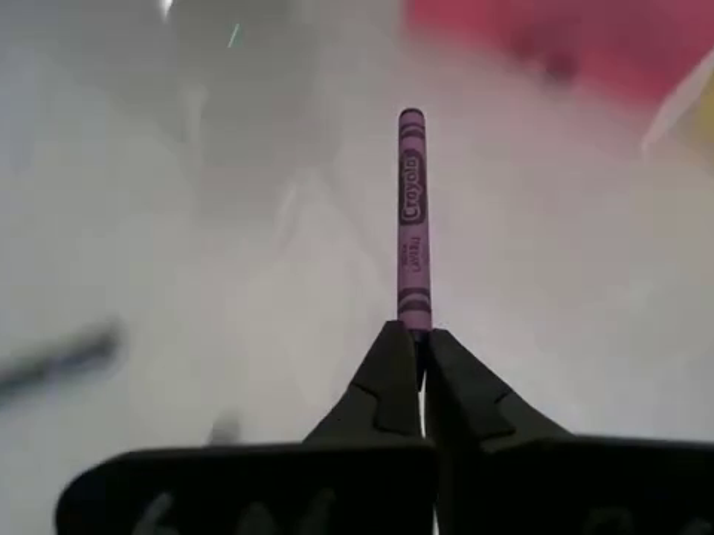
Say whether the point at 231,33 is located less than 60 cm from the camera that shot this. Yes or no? yes
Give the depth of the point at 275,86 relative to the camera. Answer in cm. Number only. 27.0
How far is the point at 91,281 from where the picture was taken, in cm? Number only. 19.7
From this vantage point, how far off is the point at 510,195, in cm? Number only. 23.6
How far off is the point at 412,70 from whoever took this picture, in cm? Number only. 28.5
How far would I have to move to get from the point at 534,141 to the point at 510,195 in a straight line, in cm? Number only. 4.4
